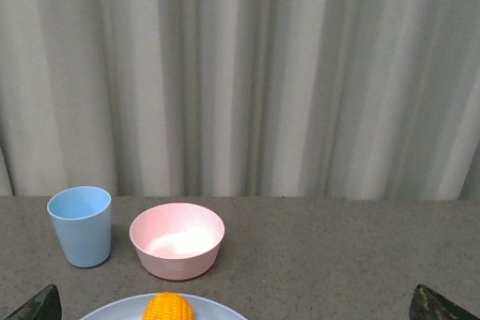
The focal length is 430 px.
- If only the right half of the picture were kept, would the cup be cropped out?
- Yes.
- If the cup were pushed to the left in the image, would it end up nearer the photo's centre?
- No.
